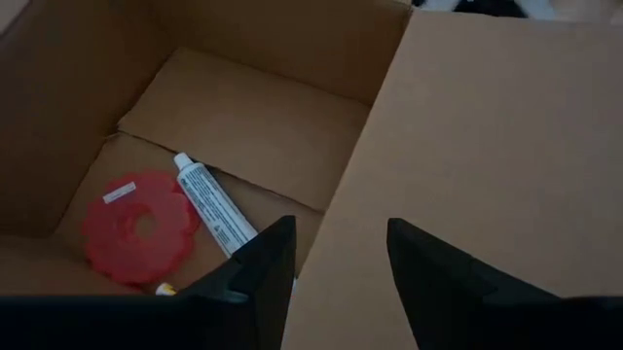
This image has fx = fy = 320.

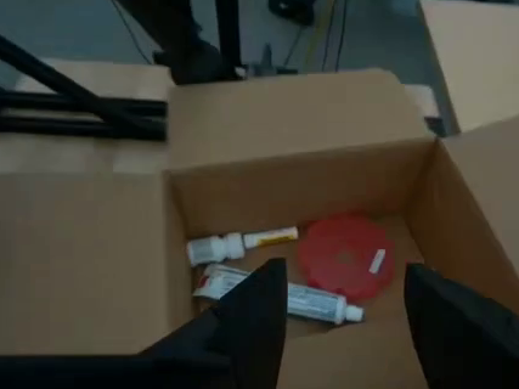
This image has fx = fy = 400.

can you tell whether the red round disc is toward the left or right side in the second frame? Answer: right
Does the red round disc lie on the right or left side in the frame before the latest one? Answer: left
